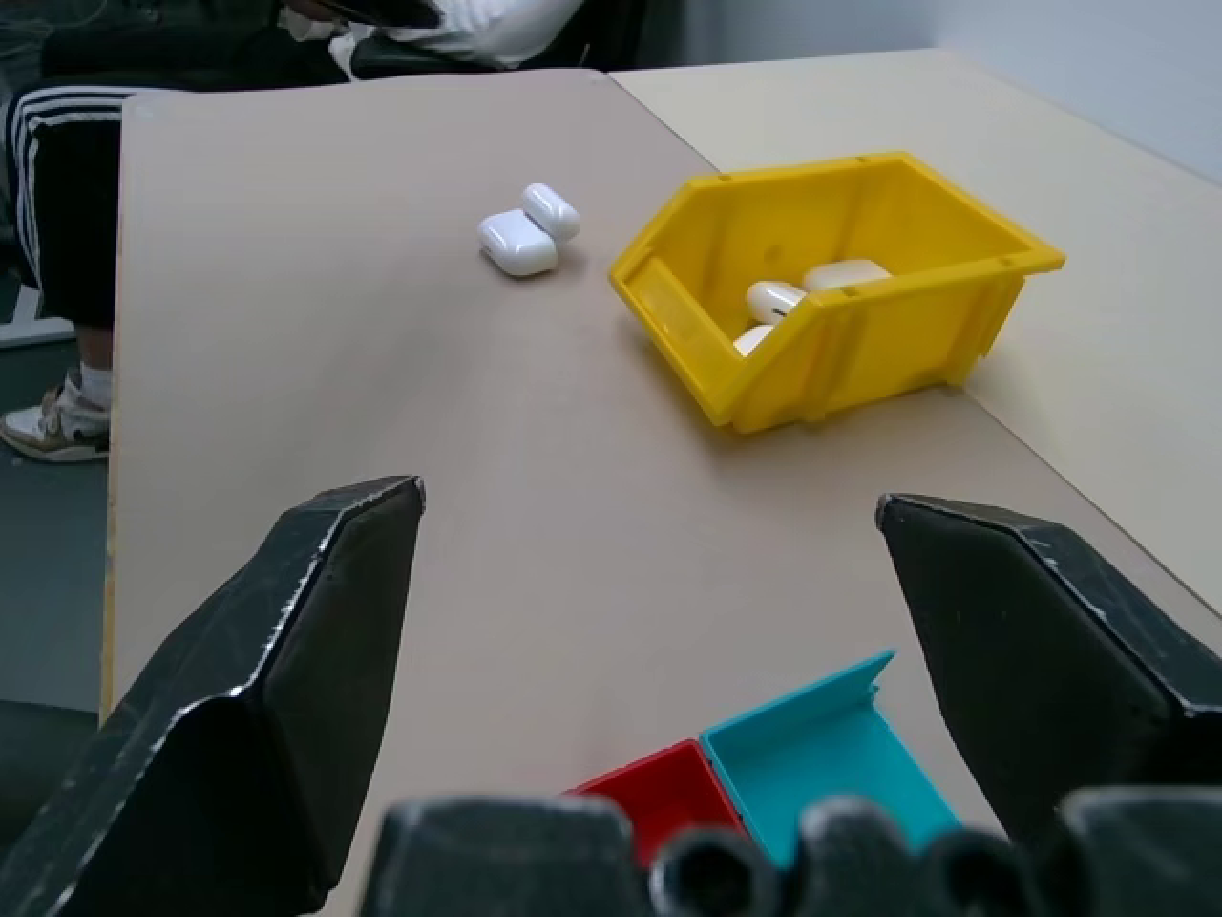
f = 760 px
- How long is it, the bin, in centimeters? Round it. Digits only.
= 19
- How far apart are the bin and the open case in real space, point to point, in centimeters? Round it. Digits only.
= 20
